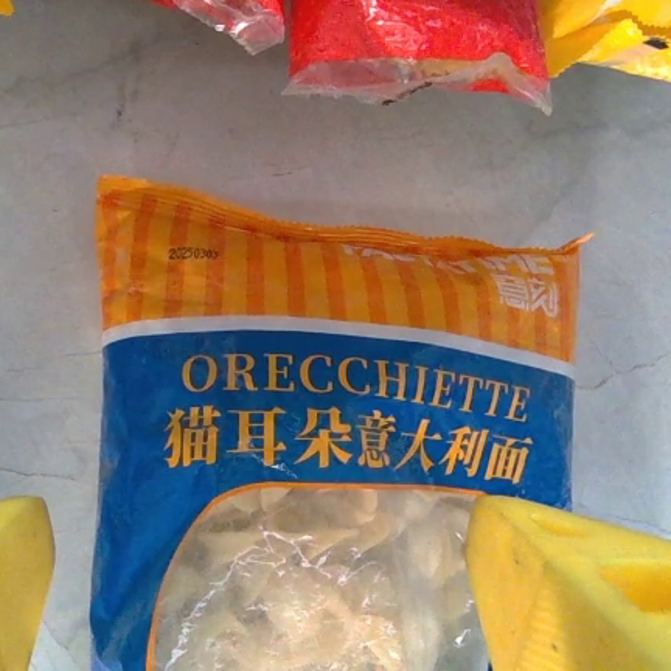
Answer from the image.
**Question:** From the camera's view, which side of the yellow pack @ (625, 6) should I push, right or left, to slide it away from the red pack @ (404, 10)?
**Answer:** left

**Question:** If the wrist camera were remounted upside down, on which side of the yellow pack @ (625, 6) would the gripper show up in its photos, right or left?
**Answer:** right

